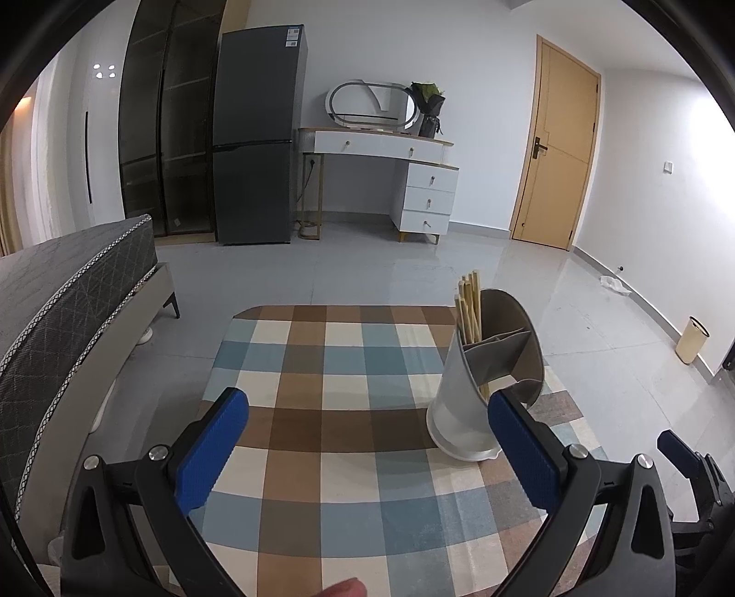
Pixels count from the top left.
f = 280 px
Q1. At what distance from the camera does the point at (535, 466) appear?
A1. Around 6.5 centimetres.

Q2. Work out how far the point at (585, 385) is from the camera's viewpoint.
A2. Around 85.5 centimetres.

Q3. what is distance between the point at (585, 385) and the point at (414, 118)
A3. Around 191.5 centimetres.

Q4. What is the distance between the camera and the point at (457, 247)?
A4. Around 191.2 centimetres.

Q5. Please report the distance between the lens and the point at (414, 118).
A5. Around 164.0 centimetres.

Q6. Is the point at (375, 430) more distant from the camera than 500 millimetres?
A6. No.

